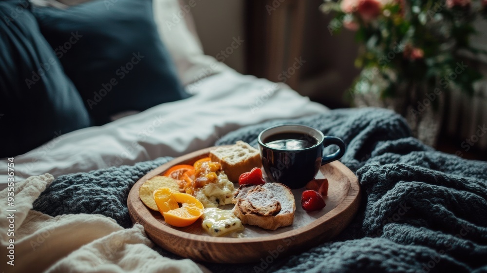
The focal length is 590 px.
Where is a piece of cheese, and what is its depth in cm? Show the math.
Pixel: (220, 222)
Edges: (202, 219), (243, 226)
Span in the image = sqrt((243 - 202)**2 + (226 - 219)**2) = 42 px
Real span ~ 5.6 cm
Distance from the camera = focal length * real span / span in the image = 590 * 5.6 / 42 = 78.7 cm
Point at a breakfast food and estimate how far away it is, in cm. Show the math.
Pixel: (266, 206)
Edges: (234, 206), (295, 205)
Span in the image = sqrt((295 - 234)**2 + (206 - 205)**2) = 61 px
Real span ~ 8.3 cm
Distance from the camera = focal length * real span / span in the image = 590 * 8.3 / 61 = 80.3 cm
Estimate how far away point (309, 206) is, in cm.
82.5
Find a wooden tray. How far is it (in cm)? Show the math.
Pixel: (255, 237)
Edges: (133, 221), (355, 213)
Span in the image = sqrt((355 - 133)**2 + (221 - 213)**2) = 222 px
Real span ~ 29.9 cm
Distance from the camera = focal length * real span / span in the image = 590 * 29.9 / 222 = 79.5 cm
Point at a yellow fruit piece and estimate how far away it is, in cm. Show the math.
Pixel: (184, 210)
Edges: (168, 223), (198, 200)
Span in the image = sqrt((198 - 168)**2 + (223 - 200)**2) = 38 px
Real span ~ 5.3 cm
Distance from the camera = focal length * real span / span in the image = 590 * 5.3 / 38 = 82.3 cm
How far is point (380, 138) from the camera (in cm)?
100.9
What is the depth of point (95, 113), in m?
1.125
